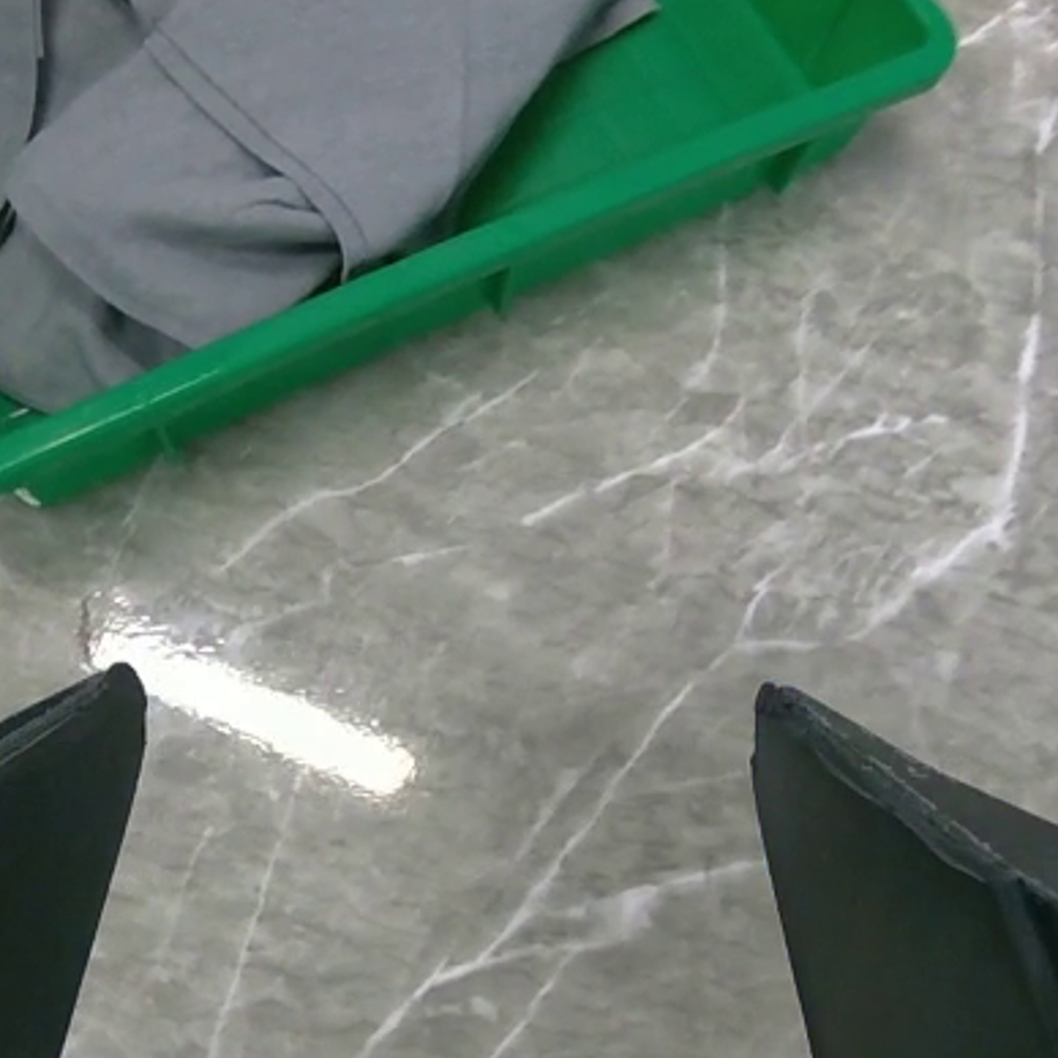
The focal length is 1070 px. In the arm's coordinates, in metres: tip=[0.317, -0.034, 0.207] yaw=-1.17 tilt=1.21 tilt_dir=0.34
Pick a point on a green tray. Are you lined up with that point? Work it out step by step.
Green tray: pixel (797, 25)
Where the gripper would land if it went straight down: (364, 831)
Offset right in the picture ≈ 0.154 m
Offset up in the picture ≈ 0.312 m
Picture right, in the arm's axes = (cos(yaw), sin(yaw)) = (cos(-1.17), sin(-1.17)) = (0.390, -0.921)
Picture up, in the arm's axes = (-sin(yaw), cos(yaw)) = (0.921, 0.390)
Move = offset right * picture right + offset up * picture up = 0.154 * (0.390, -0.921) + 0.312 * (0.921, 0.390) = (0.347, -0.020) m
Target = tip + move = (0.317, -0.034) + (0.347, -0.020) = (0.664, -0.054) m
Distance to move = sqrt(0.347^2 + (-0.020)^2) = 0.348 m
Lined up (within 0.02 m)? 0.348 >= 0.02, so no
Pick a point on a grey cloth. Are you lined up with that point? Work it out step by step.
Grey cloth: pixel (263, 99)
Where the gripper would land if it went straight down: (364, 831)
Offset right in the picture ≈ -0.044 m
Offset up in the picture ≈ 0.208 m
Picture right, in the arm's axes = (cos(yaw), sin(yaw)) = (cos(-1.17), sin(-1.17)) = (0.390, -0.921)
Picture up, in the arm's axes = (-sin(yaw), cos(yaw)) = (0.921, 0.390)
Move = offset right * picture right + offset up * picture up = -0.044 * (0.390, -0.921) + 0.208 * (0.921, 0.390) = (0.174, 0.122) m
Target = tip + move = (0.317, -0.034) + (0.174, 0.122) = (0.491, 0.088) m
Distance to move = sqrt(0.174^2 + 0.122^2) = 0.213 m
Lined up (within 0.02 m)? 0.213 >= 0.02, so no
